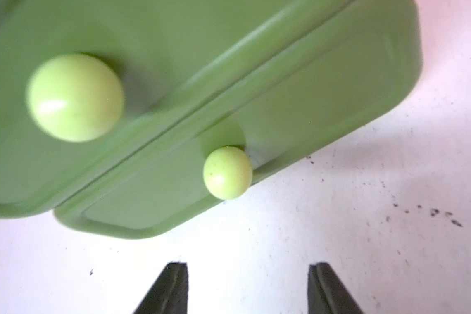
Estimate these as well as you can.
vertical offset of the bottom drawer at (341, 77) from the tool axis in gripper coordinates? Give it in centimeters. 5.3 centimeters up
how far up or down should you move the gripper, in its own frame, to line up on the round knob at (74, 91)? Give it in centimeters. 6.2 centimeters up
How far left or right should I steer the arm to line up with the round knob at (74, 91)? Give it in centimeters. 4.7 centimeters left
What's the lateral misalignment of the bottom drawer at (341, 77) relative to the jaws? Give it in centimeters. 3.5 centimeters right
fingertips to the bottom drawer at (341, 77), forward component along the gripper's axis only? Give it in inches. approx. 1.8 inches
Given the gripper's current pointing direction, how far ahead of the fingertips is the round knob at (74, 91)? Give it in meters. approx. 0.005 meters
